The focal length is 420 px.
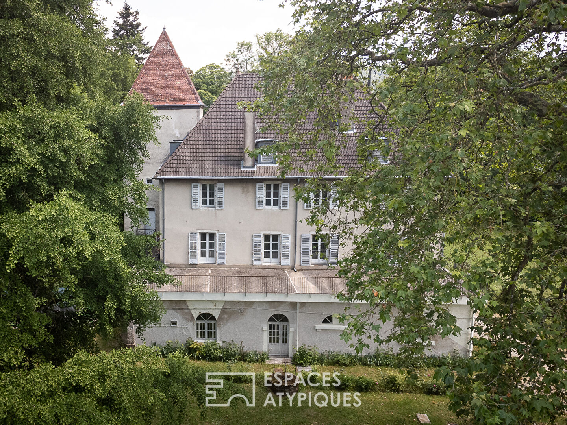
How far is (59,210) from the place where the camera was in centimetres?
833

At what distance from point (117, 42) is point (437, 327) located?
3448cm

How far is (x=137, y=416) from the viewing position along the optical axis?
8.80m

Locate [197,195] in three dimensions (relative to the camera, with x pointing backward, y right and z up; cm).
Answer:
(-1914, -393, 76)

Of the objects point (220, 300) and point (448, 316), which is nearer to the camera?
point (448, 316)

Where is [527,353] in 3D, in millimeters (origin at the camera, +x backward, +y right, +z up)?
(-6156, 3568, -2071)

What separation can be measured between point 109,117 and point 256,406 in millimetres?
9893

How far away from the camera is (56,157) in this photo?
30.5 feet

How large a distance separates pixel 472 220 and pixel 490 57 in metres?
3.07

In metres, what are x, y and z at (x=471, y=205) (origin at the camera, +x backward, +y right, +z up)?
(-6.23, 2.79, 0.10)

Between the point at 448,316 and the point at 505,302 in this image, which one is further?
the point at 505,302

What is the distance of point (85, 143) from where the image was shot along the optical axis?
9.77 meters

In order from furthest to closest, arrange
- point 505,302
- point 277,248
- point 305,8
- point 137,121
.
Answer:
point 277,248, point 137,121, point 305,8, point 505,302

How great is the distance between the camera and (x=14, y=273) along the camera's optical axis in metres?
9.24

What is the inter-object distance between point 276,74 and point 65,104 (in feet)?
18.8

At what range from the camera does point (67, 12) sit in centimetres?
1141

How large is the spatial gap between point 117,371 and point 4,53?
7.24 m

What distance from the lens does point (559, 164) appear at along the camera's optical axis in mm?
6691

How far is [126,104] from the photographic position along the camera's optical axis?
11.5 m

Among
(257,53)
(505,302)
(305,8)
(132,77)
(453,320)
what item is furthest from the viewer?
(257,53)

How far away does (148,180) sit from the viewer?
22.3 meters

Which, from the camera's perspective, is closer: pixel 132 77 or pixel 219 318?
pixel 219 318

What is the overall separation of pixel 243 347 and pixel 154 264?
633 cm
